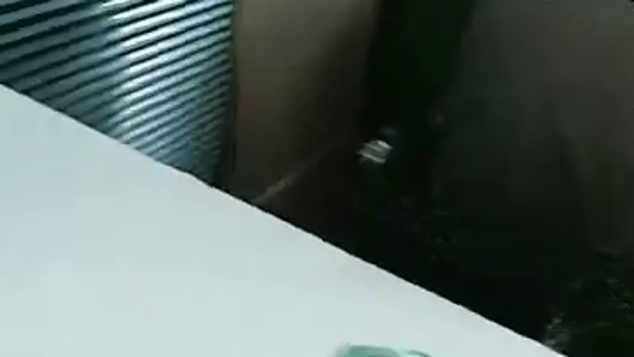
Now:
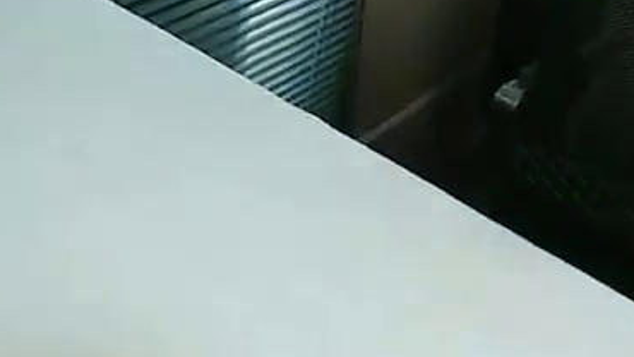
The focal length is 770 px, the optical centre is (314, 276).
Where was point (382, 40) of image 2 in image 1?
[259, 115]
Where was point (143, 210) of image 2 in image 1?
[16, 271]
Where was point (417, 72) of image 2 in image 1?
[294, 145]
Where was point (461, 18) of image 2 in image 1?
[332, 93]
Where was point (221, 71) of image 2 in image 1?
[95, 136]
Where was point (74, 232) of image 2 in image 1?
out of view
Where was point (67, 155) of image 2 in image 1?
out of view
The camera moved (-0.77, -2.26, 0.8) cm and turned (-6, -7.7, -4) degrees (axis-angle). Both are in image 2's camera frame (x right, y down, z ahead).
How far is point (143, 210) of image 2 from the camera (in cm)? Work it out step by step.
Same point in image 1: (16, 271)
Lens distortion: small
With the camera's turn undone = (16, 271) rotated by (6, 7.7, 4) degrees = (132, 175)
Disparity in y = 175 - 210 = -35 px
Pixels from centre = 175 - 276 = -101 px
Depth = (focal length * move down - pixels from centre * move ahead) / disparity = (770 * (-2.26) - (-101) * 0.8) / (-35) = (-1740.2 - (-80.8)) / (-35) = -1659.4 / (-35) = 47.4 cm
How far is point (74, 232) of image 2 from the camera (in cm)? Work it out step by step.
Same point in image 1: out of view, so can't triangulate
Depth by eye ≈ 46.3 cm
